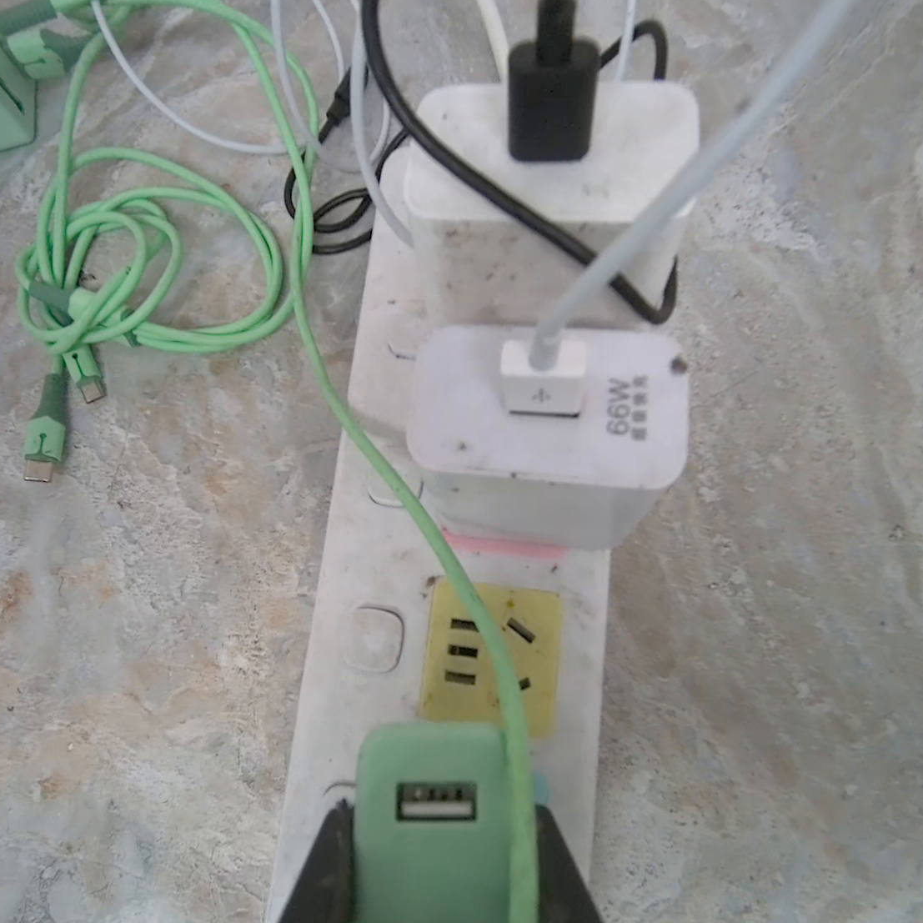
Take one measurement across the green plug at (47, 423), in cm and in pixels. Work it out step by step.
Physical size ≈ 4.0 cm
Opposite edges: (39, 481), (55, 371)
Size in the image = sqrt((55 - 39)^2 + (481 - 371)^2) = 111 px
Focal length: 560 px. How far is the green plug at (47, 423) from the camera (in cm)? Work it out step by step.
Depth = focal length * physical size / size in the image = 560 * 4.0 / 111 = 20.2 cm
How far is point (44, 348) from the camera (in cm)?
21.1
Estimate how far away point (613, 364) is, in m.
0.103
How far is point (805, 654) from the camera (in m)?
0.166
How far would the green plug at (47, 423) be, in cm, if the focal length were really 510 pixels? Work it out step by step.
Depth = focal length * physical size / size in the image = 510 * 4.0 / 111 = 18.4 cm
